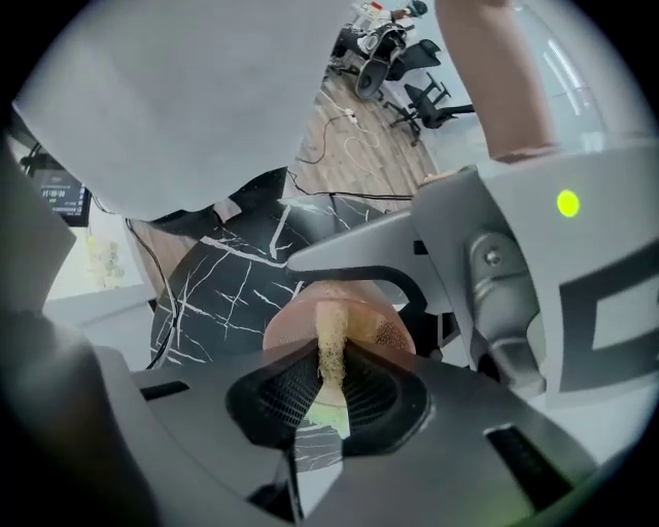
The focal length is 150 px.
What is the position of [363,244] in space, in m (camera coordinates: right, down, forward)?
(0.015, -0.009, 0.070)

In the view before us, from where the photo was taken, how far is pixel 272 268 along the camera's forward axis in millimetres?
258

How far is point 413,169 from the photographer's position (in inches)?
68.14

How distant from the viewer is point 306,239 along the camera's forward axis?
28.6 cm

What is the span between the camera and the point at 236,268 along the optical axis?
0.762ft

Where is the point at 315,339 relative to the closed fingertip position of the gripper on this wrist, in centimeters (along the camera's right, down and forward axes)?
(-0.4, -0.1, -0.7)

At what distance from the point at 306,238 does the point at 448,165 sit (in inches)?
112.74

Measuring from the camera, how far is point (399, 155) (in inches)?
64.52

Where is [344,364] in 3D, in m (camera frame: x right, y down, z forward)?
(0.009, 0.070, 0.096)

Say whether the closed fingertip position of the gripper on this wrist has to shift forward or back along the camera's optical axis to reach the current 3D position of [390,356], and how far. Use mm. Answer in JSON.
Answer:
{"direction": "back", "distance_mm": 33}

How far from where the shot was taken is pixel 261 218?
251 millimetres

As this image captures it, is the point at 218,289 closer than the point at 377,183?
Yes

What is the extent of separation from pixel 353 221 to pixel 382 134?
2.007m

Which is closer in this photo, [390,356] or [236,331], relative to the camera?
[390,356]

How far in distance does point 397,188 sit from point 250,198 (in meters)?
1.704

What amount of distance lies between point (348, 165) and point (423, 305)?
4.962 ft

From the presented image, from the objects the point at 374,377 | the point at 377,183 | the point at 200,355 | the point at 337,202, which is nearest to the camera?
the point at 374,377

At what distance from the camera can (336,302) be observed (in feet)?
0.263

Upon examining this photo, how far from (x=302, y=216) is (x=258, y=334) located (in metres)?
0.226

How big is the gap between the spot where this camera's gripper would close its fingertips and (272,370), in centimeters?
5.1

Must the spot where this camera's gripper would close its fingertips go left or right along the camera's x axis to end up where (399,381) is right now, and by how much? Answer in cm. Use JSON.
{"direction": "right", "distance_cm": 3.6}

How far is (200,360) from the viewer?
0.193m

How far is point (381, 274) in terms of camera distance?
7.2cm

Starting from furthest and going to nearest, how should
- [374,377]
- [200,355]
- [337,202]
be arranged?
[337,202]
[200,355]
[374,377]

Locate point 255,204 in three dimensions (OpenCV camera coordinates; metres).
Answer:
(-0.133, -0.104, 0.247)

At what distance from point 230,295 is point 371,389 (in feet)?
0.804

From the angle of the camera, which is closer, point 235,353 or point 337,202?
point 235,353
